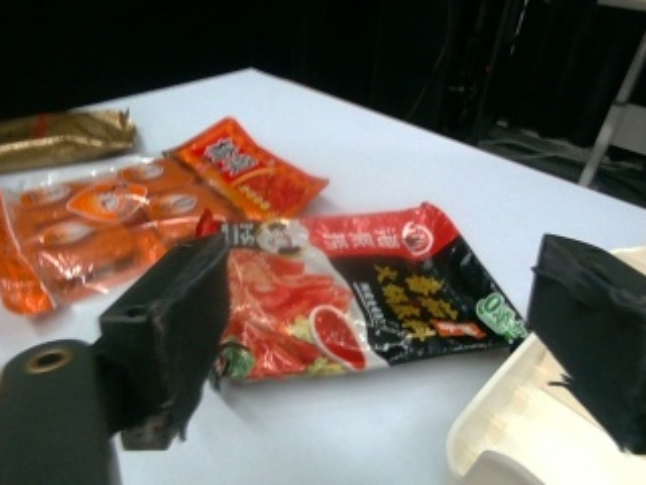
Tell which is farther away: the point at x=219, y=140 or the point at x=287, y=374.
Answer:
The point at x=219, y=140
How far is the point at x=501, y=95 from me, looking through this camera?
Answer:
83.4 inches
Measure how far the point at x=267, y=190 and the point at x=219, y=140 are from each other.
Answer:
4.5 inches
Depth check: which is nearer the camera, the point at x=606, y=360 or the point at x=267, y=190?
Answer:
The point at x=606, y=360
